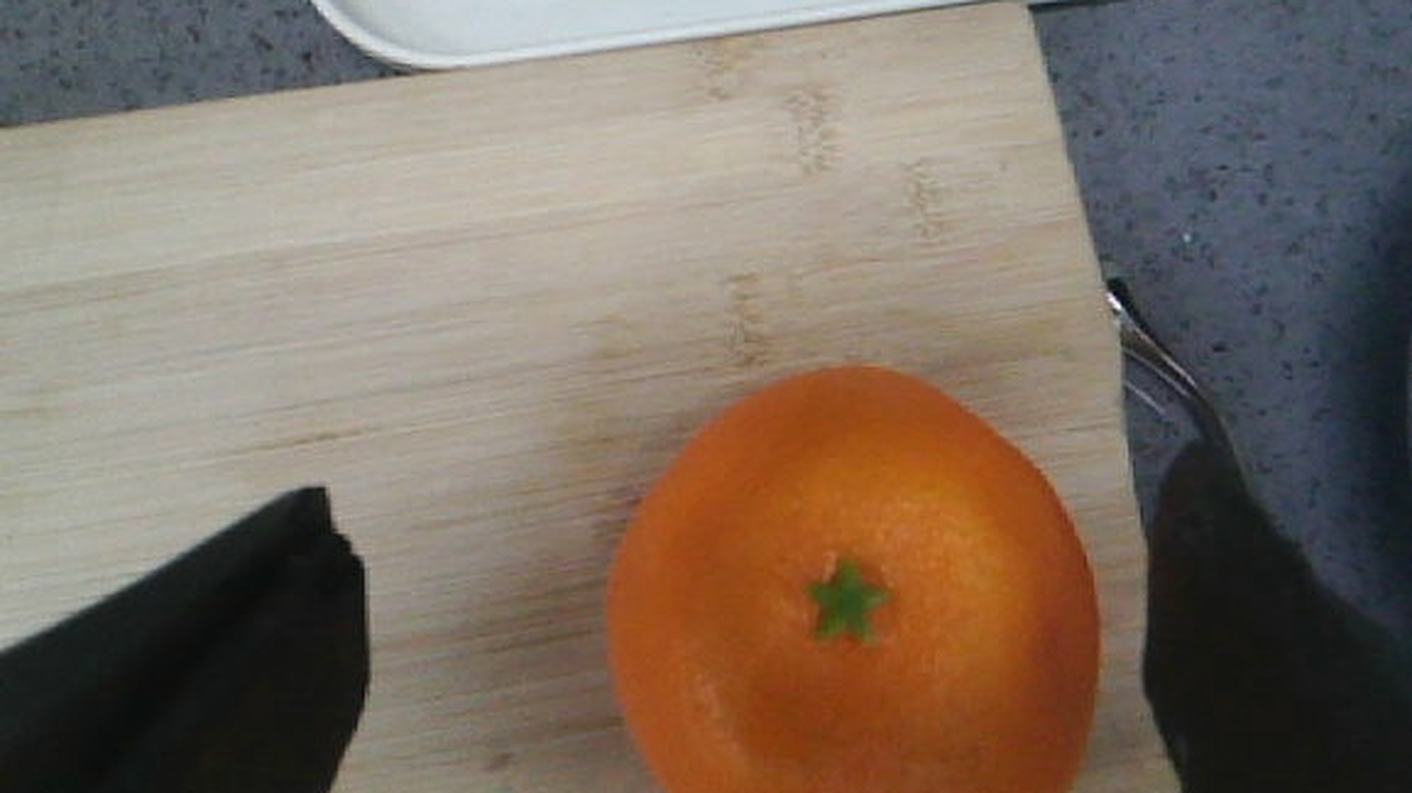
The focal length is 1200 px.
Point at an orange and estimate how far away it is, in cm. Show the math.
Location: (857, 610)
Edge pixels: (610, 629), (1097, 629)
Apparent span = 1097 - 610 = 487 px
Actual span ≈ 7.0 cm
Distance from the camera = focal length · actual span / apparent span = 1200 · 7.0 / 487 = 17.2 cm
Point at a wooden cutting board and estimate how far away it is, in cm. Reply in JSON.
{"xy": [458, 299], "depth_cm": 22.8}
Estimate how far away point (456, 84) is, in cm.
24.0
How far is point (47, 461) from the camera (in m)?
0.217
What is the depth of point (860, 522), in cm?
16.2
